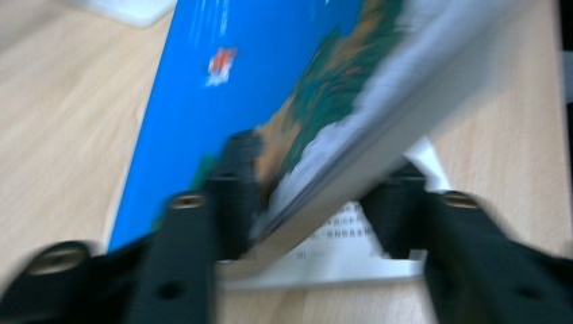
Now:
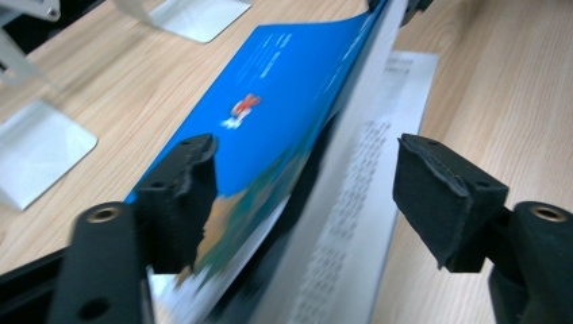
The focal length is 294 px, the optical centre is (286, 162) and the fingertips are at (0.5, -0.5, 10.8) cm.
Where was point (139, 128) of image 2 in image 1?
[59, 128]
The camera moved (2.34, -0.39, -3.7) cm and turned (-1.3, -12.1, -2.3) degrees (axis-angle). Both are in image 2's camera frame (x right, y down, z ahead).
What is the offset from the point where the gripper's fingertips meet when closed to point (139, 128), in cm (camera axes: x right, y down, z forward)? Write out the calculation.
Same point in image 1: (59, 128)
Lens distortion: small
With the camera's turn undone = (59, 128) rotated by (1.3, 12.1, 2.3) degrees = (146, 119)
Shift in y = 119 − 128 = -9 px, too small to triangulate
Depth ≈ 27.8 cm
Right of the camera = (x − centre x) × depth ÷ focal length = (139 − 286) × 27.8 ÷ 294 = -13.9 cm
Down from the camera = (y − centre y) × depth ÷ focal length = (128 − 162) × 27.8 ÷ 294 = -3.2 cm
Offset = (right, down, depth) − fingertips = (-13.9, -3.2, 27.8) − (0.5, -0.5, 10.8) = (-14.4, -2.7, 17.0) cm
Is that point where the fingertips would close? no
